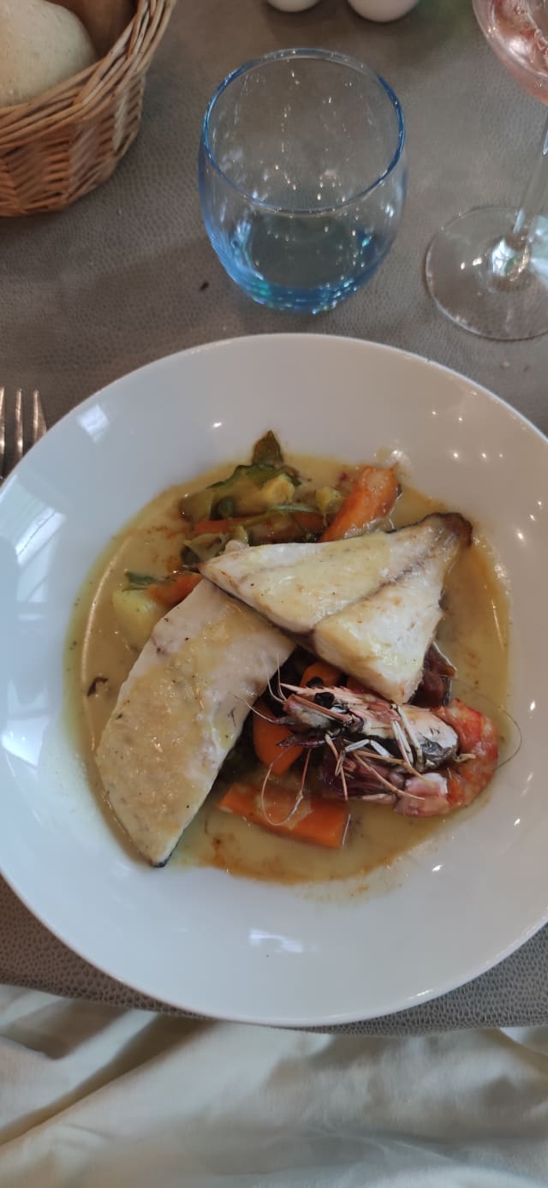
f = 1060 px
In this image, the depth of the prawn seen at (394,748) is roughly 0.391 m.
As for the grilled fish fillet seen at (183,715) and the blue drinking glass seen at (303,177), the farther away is the blue drinking glass.
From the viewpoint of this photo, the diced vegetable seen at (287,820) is 0.394 m away.
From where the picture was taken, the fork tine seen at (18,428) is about 0.461 m away.
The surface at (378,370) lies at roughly 0.434 m from the camera.
